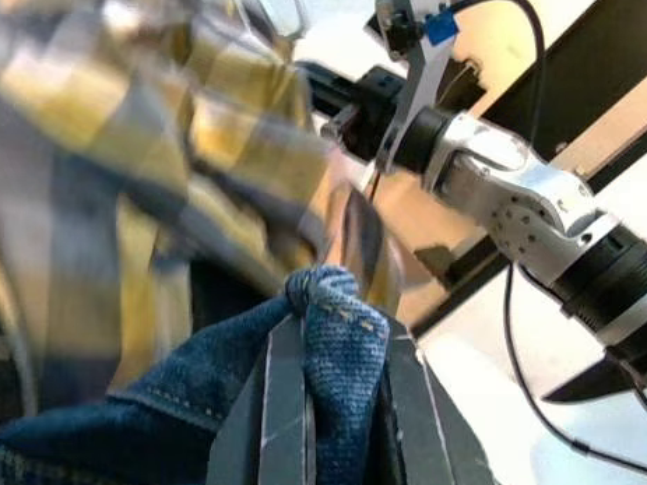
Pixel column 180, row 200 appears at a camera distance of 12.5 in.
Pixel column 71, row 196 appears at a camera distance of 11.2 in.
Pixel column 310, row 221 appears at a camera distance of 14.4 in.
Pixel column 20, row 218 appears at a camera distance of 10.1 in.
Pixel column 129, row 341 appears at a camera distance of 10.5 in.
